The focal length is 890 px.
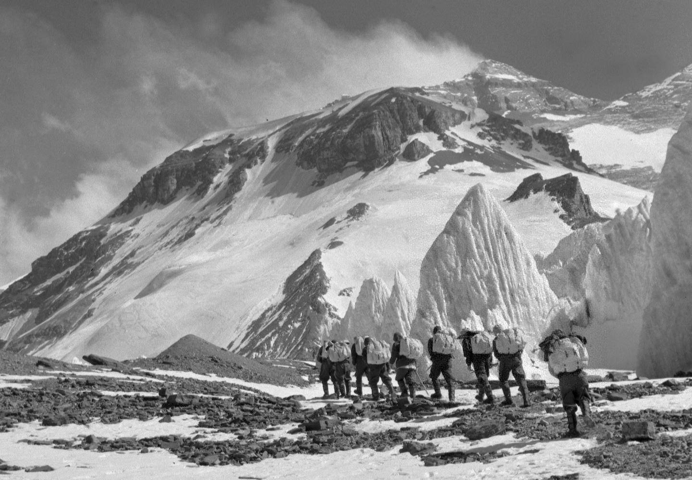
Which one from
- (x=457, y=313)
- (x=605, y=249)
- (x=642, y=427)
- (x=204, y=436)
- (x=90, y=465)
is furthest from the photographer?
(x=605, y=249)

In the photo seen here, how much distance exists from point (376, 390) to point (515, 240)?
2938 cm

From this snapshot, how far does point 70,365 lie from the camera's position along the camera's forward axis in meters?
32.7

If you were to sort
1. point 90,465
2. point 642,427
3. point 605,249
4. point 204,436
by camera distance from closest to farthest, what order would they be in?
point 642,427 → point 90,465 → point 204,436 → point 605,249

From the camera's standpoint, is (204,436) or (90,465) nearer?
(90,465)

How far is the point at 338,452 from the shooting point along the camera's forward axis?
1570 cm

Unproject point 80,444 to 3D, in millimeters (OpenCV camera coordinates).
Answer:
(-5193, 4000, 17312)

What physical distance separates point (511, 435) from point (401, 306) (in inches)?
1659

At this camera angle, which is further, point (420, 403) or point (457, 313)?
point (457, 313)

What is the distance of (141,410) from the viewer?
21859 millimetres

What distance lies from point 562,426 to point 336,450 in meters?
3.99

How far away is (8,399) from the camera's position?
22.5 meters

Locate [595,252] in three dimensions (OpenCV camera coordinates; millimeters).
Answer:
(16465, 840, 58375)

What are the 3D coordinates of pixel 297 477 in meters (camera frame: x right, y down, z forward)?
(-0.75, 3.70, 13.80)

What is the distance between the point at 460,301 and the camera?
48.7m

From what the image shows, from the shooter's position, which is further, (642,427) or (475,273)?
(475,273)

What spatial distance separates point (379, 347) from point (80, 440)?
869 centimetres

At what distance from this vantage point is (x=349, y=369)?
103ft

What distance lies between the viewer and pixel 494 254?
167 ft

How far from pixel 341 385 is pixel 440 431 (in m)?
11.9

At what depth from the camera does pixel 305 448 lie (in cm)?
1598

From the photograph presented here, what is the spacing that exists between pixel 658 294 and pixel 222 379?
17.0m

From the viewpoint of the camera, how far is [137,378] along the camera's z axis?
30.9 m
